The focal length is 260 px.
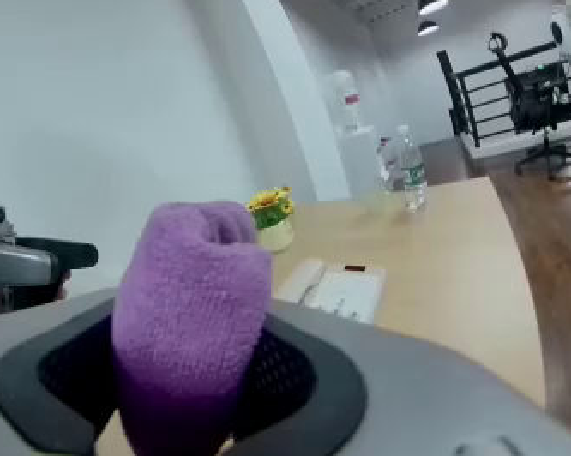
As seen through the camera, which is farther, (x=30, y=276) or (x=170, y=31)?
(x=170, y=31)

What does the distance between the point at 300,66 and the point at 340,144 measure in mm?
672

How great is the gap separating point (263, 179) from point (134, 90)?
87.0 cm

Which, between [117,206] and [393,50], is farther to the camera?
[393,50]

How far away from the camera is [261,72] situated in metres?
1.257

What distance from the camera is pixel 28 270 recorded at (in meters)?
0.131

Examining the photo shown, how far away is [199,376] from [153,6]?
151.4cm

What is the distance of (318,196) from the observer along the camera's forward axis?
4.950 ft

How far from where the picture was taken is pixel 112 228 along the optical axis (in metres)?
0.770

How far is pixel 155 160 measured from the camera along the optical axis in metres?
0.914

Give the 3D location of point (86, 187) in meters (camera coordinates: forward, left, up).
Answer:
(0.685, 0.651, 0.111)

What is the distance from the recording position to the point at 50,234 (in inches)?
23.20

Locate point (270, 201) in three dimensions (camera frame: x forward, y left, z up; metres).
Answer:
(0.782, 0.044, 0.077)

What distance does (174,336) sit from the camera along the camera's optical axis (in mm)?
68

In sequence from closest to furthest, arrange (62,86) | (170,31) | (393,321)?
(393,321)
(62,86)
(170,31)

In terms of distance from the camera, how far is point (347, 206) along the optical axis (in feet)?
3.176

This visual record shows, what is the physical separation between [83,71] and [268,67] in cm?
93.7

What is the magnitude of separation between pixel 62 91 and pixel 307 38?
2680 mm

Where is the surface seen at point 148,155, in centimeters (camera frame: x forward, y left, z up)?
(88.7, 52.6, 27.7)

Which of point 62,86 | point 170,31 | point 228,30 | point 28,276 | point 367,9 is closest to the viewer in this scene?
point 28,276

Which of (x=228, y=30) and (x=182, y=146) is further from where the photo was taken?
(x=228, y=30)

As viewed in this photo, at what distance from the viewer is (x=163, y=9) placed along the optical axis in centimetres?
92.7

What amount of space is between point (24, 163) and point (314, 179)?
4.465ft
